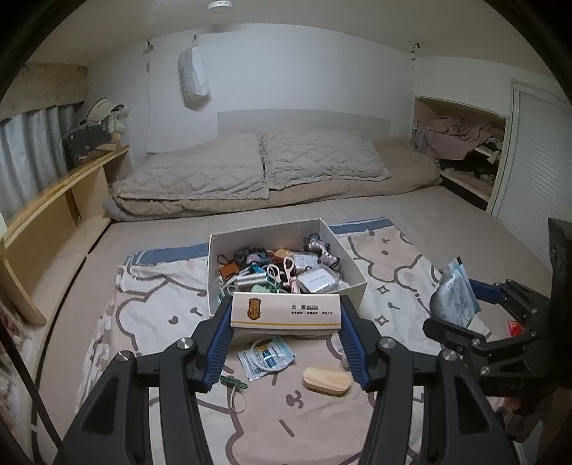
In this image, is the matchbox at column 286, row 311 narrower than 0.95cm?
Nope.
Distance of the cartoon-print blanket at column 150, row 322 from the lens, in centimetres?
Close to 43.8cm.
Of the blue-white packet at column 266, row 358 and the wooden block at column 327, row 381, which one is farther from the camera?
Farther: the blue-white packet
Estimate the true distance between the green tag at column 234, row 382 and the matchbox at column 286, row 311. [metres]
About 0.332m, straight-line.
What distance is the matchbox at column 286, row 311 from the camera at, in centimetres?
It's roughly 10.5cm from the lens.
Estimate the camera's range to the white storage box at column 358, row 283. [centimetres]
The depth is 44.2cm.
